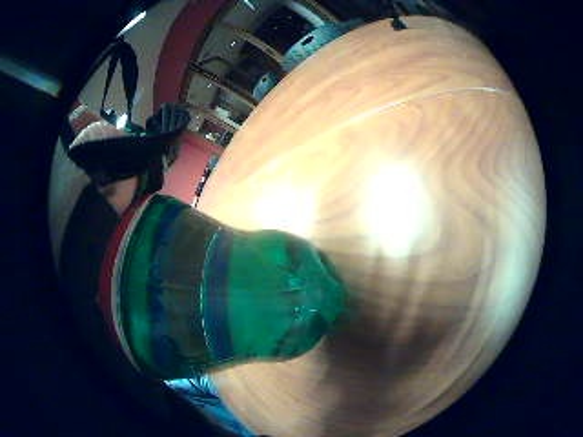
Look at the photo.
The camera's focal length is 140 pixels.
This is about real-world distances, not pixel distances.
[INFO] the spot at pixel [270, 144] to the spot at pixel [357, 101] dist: 14.9 cm
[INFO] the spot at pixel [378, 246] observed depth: 5.9 cm
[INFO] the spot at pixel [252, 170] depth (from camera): 22.8 cm
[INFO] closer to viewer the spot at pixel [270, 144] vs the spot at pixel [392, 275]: the spot at pixel [392, 275]
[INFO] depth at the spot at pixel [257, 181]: 19.2 cm
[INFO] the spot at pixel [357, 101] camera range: 9.8 cm
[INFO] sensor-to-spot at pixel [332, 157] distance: 10.1 cm
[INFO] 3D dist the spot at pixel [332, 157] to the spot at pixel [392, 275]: 8.8 cm
